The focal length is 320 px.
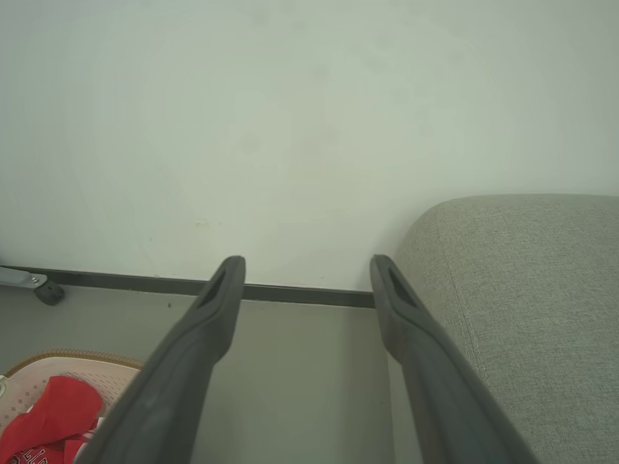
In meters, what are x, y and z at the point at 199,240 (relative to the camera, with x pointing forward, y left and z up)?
(0.669, 0.229, -0.019)

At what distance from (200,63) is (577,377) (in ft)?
1.814

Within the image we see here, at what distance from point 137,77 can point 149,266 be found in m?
0.416

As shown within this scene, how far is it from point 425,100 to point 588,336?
1.135ft

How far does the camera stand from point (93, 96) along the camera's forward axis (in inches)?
20.63

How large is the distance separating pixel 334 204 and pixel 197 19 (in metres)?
0.329

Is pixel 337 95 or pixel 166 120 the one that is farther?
pixel 166 120

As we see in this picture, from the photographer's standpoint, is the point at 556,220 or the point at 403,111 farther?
the point at 403,111

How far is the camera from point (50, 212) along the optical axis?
0.690m

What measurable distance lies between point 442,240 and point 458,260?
0.145ft

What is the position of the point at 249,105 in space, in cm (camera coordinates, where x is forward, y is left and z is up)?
(49.1, 8.9, 18.9)

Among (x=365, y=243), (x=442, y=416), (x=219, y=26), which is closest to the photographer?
(x=442, y=416)

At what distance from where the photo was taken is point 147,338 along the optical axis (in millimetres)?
678

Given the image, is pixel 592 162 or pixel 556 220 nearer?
pixel 556 220

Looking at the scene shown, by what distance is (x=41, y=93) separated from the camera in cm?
53.3

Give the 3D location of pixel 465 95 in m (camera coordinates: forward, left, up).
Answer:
(0.431, -0.212, 0.185)

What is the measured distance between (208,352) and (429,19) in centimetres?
45.6

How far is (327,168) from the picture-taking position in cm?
52.9

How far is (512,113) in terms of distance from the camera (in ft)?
1.417

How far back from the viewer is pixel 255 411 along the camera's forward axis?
0.540m

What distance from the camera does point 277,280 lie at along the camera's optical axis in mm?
704

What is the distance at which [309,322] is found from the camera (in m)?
0.682

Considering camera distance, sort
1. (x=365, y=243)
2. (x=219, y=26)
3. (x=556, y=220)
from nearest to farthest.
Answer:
(x=556, y=220), (x=219, y=26), (x=365, y=243)
